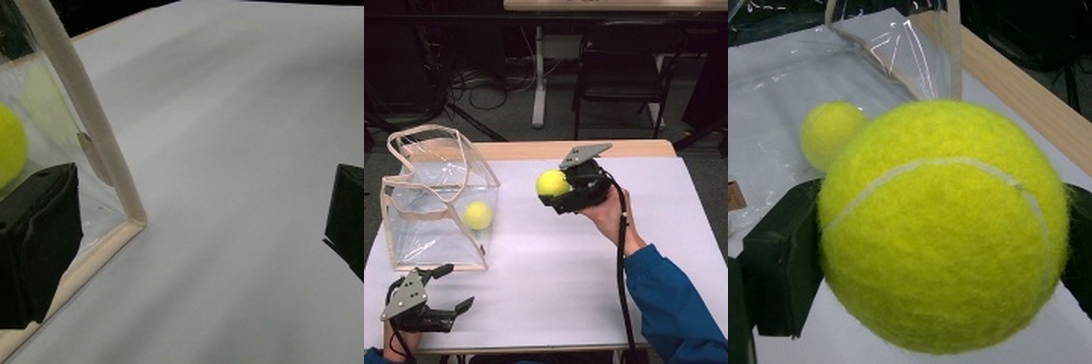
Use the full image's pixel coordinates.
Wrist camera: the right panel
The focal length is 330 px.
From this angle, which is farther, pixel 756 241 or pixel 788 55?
pixel 788 55

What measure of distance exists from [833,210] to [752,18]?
414mm

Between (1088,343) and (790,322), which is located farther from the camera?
(1088,343)

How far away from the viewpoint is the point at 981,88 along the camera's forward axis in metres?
0.421

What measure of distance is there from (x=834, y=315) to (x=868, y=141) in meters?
0.217

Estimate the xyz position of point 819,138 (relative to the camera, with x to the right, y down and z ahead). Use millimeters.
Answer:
(-76, -36, 275)

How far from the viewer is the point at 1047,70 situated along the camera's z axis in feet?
5.097

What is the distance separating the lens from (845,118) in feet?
0.919

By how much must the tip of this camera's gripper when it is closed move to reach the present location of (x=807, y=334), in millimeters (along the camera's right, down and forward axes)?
(-82, 103, 123)

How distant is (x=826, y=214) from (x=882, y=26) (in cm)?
48.6

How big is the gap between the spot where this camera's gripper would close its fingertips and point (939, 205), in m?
0.060

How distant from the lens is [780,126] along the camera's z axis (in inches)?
14.03

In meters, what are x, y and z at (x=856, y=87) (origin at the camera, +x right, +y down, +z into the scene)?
(-0.066, -0.116, 0.404)

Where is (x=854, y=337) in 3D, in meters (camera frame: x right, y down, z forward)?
(-0.040, 0.112, 0.237)

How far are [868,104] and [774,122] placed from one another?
10.7 centimetres

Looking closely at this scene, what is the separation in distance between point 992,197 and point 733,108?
389 mm

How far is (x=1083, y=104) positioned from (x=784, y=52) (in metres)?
1.366

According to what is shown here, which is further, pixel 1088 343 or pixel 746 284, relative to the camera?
pixel 1088 343

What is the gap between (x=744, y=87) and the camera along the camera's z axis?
1.281 ft

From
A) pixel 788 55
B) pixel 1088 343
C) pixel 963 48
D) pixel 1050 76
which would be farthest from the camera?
pixel 1050 76

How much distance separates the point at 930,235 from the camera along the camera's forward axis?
0.052m

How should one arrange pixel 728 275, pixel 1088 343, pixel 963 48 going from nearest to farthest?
pixel 728 275 → pixel 1088 343 → pixel 963 48

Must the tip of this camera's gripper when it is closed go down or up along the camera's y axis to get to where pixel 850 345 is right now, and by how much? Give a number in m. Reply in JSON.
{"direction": "down", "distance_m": 0.110}

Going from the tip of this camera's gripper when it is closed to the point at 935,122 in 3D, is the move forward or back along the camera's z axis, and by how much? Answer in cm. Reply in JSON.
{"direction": "back", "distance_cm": 5.2}

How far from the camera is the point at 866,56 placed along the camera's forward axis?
1.444ft

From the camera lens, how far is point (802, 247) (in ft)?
0.230

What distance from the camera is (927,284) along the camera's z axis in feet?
0.173
